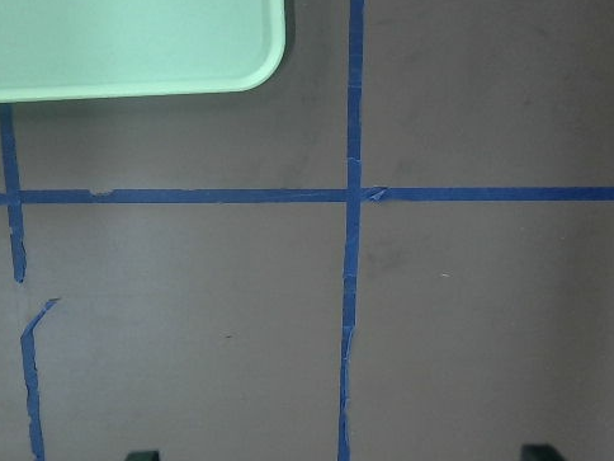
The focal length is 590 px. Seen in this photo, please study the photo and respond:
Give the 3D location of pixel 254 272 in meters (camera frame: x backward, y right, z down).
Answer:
(-0.436, -0.039, 0.031)

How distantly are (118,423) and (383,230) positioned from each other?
25.4cm

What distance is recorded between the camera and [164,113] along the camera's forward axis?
0.409 metres

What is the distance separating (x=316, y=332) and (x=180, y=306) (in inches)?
4.11

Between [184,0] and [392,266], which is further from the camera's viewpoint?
[392,266]

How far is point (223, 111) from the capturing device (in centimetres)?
41.2

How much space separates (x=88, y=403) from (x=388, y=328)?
240 mm

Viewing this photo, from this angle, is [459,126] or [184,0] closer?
[184,0]

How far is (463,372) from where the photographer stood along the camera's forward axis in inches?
18.29

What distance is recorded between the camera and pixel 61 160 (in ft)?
1.346

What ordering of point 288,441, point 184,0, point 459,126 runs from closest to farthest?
point 184,0
point 459,126
point 288,441

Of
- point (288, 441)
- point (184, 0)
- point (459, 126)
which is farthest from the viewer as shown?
point (288, 441)

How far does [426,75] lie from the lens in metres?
0.417

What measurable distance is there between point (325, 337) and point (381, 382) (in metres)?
0.059

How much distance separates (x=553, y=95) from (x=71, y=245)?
1.187ft

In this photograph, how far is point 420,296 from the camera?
1.474 ft

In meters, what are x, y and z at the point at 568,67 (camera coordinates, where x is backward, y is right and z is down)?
(-0.423, 0.184, -0.114)

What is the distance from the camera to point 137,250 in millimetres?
427

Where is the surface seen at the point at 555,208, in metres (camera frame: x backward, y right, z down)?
(-0.443, 0.184, -0.016)

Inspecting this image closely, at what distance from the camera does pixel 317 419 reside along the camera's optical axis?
1.522ft

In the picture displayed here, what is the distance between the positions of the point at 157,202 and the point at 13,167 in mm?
102

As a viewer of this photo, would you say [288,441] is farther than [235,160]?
Yes

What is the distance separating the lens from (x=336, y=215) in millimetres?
432
